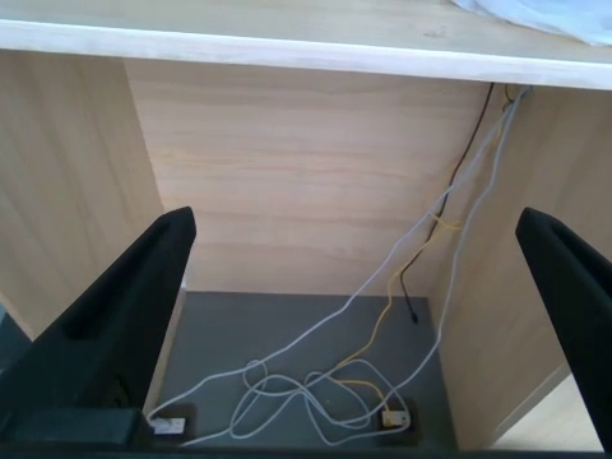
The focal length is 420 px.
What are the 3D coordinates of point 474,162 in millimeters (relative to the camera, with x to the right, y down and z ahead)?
(374, -144, 938)

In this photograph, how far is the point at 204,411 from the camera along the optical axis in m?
1.09

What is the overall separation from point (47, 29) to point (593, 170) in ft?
2.17

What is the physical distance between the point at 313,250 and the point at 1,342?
810 mm

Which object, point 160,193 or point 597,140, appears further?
point 160,193

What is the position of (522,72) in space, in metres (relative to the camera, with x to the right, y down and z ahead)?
(0.143, -0.103, 0.282)

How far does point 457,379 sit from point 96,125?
3.151 ft

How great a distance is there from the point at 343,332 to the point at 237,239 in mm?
397

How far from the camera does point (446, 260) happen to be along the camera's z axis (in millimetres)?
1157

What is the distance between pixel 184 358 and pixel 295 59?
1.05 metres

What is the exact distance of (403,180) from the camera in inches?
39.09

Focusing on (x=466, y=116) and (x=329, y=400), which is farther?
(x=329, y=400)

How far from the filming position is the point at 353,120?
890 millimetres

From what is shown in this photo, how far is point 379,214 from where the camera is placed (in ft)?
3.52

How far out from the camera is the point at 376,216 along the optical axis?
42.25 inches

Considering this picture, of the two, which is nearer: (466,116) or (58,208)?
(58,208)

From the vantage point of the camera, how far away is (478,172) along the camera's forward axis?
0.96 metres

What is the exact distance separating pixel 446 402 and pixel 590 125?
78.3 centimetres

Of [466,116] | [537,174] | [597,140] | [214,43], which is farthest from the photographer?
[466,116]

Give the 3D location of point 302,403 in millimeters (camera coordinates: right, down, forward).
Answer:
(-3, 446, 1101)

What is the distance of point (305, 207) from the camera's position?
3.478ft

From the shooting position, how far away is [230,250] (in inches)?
46.23

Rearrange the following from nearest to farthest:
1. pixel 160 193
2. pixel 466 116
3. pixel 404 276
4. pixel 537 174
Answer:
1. pixel 537 174
2. pixel 466 116
3. pixel 160 193
4. pixel 404 276
